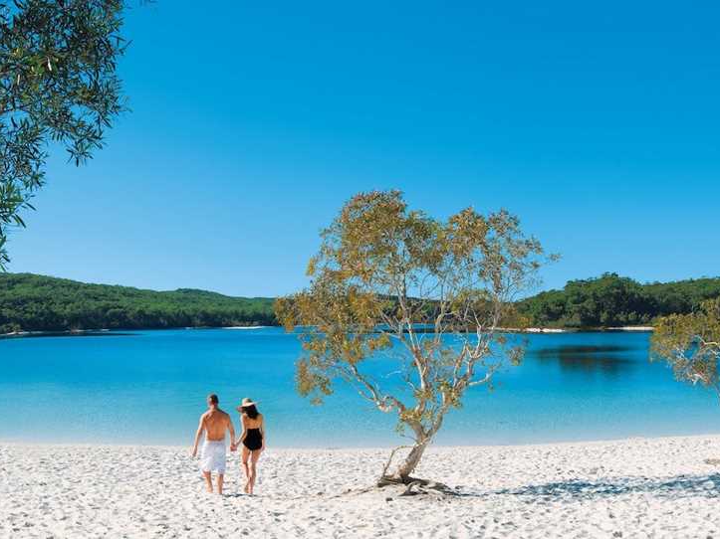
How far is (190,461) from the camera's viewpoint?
1691 centimetres

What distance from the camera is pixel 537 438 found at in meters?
23.0

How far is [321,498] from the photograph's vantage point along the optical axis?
11.9 metres

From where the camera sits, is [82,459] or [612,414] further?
[612,414]

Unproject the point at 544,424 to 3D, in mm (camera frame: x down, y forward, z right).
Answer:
(6245, 25990, 7429)

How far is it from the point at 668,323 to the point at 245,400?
10982mm

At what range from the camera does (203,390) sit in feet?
132

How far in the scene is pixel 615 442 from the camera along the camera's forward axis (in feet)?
70.4

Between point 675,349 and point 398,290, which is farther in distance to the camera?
point 675,349

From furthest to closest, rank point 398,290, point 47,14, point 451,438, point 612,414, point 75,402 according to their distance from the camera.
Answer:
point 75,402 → point 612,414 → point 451,438 → point 398,290 → point 47,14

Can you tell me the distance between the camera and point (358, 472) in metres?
15.7

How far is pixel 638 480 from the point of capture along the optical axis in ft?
43.5

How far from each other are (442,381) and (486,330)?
1.57m

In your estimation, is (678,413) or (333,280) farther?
(678,413)

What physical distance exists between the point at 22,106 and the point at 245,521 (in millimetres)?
6656

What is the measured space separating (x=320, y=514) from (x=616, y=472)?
799 centimetres

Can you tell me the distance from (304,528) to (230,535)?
106cm

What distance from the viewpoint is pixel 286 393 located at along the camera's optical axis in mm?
37722

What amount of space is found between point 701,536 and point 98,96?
9264 mm

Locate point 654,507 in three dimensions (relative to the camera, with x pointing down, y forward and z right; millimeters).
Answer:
(3831, 10317, 4735)

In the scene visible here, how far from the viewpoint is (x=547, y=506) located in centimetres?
1067

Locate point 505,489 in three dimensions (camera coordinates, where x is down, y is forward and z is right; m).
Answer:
(4.27, 12.51, 2.82)

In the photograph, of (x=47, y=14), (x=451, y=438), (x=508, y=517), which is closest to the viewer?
(x=47, y=14)
